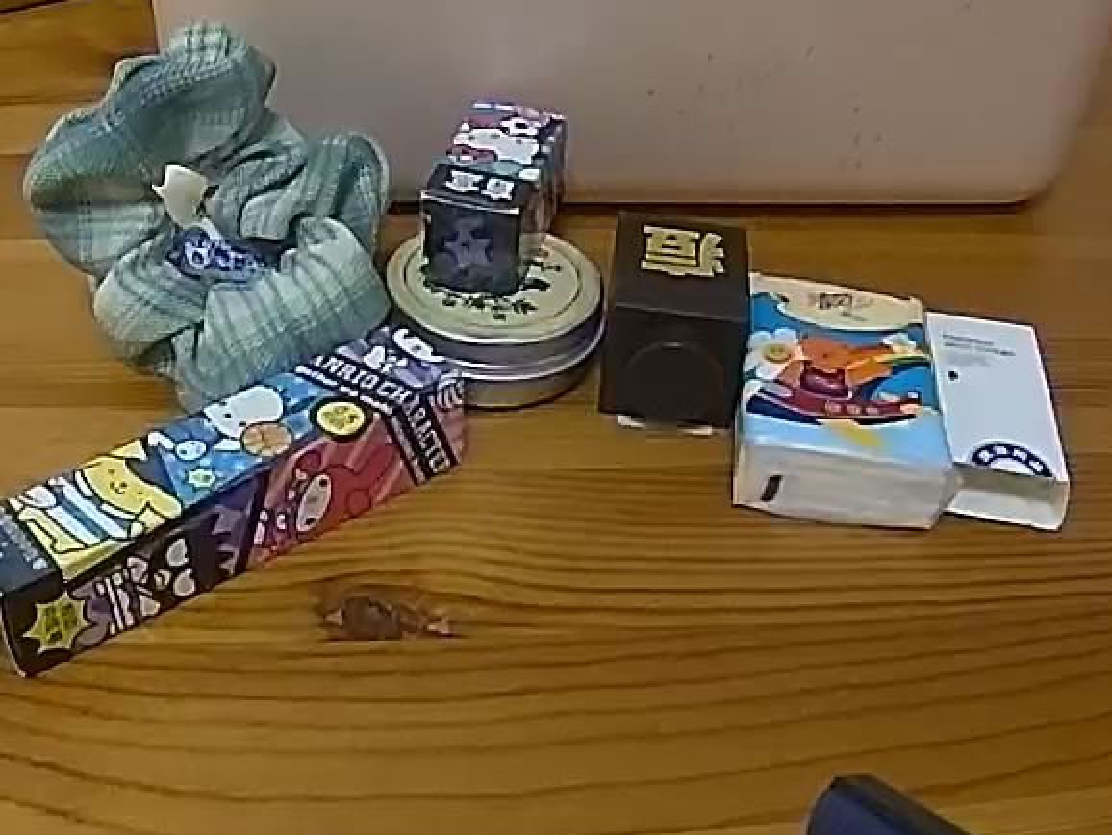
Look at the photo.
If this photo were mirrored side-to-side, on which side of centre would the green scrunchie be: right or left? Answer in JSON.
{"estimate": "right"}
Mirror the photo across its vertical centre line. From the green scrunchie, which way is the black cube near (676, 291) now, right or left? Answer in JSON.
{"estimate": "left"}
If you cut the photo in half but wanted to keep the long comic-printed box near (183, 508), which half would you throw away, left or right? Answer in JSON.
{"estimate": "right"}
